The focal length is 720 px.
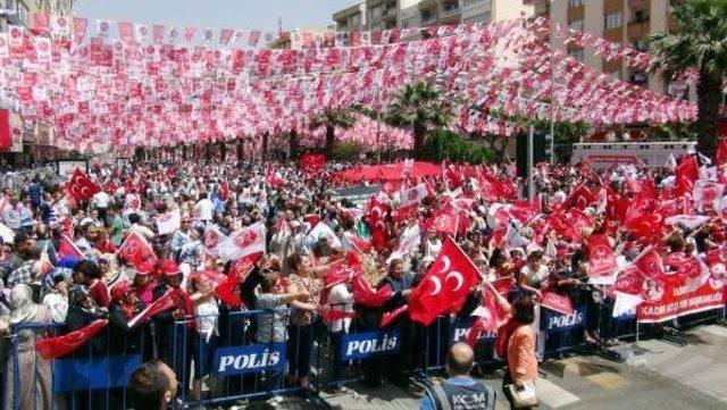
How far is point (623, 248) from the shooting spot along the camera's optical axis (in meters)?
10.9

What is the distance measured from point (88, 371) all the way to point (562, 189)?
20.0 m

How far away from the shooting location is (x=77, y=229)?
1218cm

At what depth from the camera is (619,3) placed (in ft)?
172

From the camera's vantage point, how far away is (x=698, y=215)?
13.4m

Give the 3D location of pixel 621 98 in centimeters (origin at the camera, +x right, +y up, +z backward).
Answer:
(1144, 473, -3188)

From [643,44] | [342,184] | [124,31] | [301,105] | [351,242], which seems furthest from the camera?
[643,44]

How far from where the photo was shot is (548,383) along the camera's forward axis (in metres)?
8.68

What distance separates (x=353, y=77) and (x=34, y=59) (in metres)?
11.0

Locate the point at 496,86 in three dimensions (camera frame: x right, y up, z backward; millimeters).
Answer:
(5104, 4518, -27531)

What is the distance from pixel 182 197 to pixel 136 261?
390 inches

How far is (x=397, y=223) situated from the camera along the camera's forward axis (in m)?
15.1

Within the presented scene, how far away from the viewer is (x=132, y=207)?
16625 mm

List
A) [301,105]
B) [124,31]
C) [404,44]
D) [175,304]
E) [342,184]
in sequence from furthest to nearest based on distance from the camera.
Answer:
[301,105] → [342,184] → [404,44] → [124,31] → [175,304]

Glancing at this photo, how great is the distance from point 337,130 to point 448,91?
2568 cm

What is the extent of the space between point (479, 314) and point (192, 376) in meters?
3.23

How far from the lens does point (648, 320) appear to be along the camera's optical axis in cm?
984

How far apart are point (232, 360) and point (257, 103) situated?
86.9 feet

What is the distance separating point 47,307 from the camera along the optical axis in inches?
267

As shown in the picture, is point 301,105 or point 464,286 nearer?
point 464,286

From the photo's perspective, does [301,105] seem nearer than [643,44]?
Yes

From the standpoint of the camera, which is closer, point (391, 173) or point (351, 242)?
point (351, 242)

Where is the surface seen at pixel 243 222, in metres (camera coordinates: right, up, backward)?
(-2.37, -0.34, -14.21)
